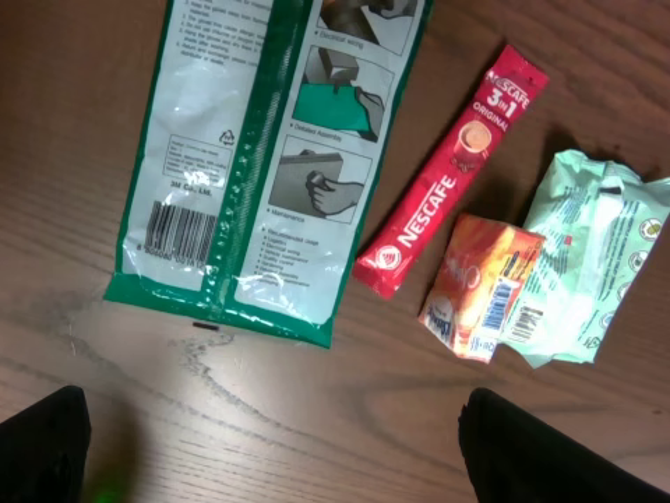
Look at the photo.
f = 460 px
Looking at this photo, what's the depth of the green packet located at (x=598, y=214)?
About 25.9 cm.
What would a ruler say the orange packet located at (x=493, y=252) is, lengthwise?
About 7.1 cm.
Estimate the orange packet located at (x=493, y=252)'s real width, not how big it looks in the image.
About 4.4 cm.
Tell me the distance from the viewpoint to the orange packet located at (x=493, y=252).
About 23.2 cm.
